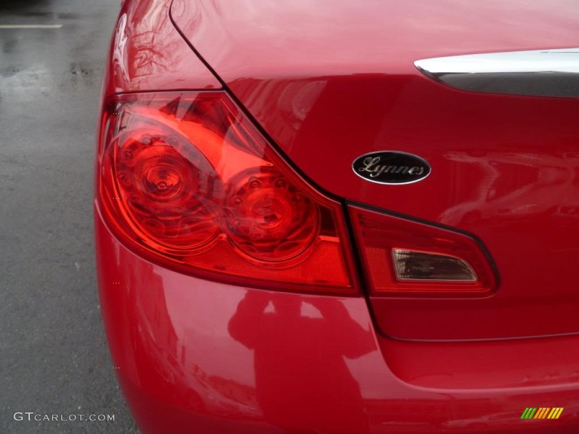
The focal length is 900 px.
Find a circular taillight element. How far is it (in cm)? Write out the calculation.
Location: (166, 190)
Opposite edges: (130, 133), (202, 246)
Apparent size = √((202 - 130)² + (246 - 133)²) = 134 px
Real size ≈ 17.4 cm
Depth = focal length × real size / apparent size = 900 × 17.4 / 134 = 116.9 cm
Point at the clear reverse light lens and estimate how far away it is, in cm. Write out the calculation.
Location: (431, 267)
Opposite edges: (394, 261), (476, 273)
Apparent size = √((476 - 394)² + (273 - 261)²) = 83 px
Real size ≈ 10.6 cm
Depth = focal length × real size / apparent size = 900 × 10.6 / 83 = 114.9 cm
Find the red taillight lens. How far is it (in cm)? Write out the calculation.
Location: (215, 196)
Opposite edges: (103, 125), (355, 290)
Apparent size = √((355 - 103)² + (290 - 125)²) = 301 px
Real size ≈ 38.6 cm
Depth = focal length × real size / apparent size = 900 × 38.6 / 301 = 115.4 cm
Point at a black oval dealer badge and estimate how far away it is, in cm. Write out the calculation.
Location: (390, 167)
Opposite edges: (352, 165), (430, 169)
Apparent size = √((430 - 352)² + (169 - 165)²) = 78 px
Real size ≈ 9.4 cm
Depth = focal length × real size / apparent size = 900 × 9.4 / 78 = 108.5 cm
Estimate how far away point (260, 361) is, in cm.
111.5
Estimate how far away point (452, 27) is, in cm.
117.8
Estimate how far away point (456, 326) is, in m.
1.180
